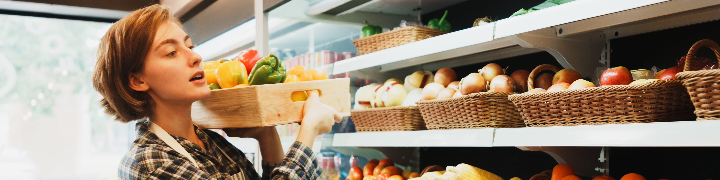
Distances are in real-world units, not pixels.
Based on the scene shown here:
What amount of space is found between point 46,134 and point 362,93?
124 inches

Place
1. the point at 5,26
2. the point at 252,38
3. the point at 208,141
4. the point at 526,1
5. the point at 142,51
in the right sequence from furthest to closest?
1. the point at 5,26
2. the point at 252,38
3. the point at 526,1
4. the point at 208,141
5. the point at 142,51

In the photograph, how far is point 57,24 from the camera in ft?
13.0

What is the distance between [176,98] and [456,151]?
4.91 ft

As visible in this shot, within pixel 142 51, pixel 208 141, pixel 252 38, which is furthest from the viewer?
pixel 252 38

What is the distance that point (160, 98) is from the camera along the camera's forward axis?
133cm

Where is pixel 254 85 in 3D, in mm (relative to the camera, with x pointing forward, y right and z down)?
(1323, -287, -13)

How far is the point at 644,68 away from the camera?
1.64 metres

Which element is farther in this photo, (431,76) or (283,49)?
(283,49)

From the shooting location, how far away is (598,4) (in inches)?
49.3

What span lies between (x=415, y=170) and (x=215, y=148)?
139cm

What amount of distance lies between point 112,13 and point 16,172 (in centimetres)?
152

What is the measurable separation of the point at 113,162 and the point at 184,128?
3.57 meters

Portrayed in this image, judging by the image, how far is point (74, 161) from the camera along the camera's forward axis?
4230mm

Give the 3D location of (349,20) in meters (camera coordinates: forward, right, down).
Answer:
(2.65, -0.06, -0.38)

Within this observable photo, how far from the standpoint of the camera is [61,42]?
4078 mm

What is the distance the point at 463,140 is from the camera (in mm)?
1657

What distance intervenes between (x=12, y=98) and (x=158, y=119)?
335 centimetres

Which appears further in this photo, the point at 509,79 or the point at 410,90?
the point at 410,90

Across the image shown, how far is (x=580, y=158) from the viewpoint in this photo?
5.63 ft

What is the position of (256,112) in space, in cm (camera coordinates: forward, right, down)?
(125, -27, 6)

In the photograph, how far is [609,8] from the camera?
122 centimetres

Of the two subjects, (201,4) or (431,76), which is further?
(201,4)
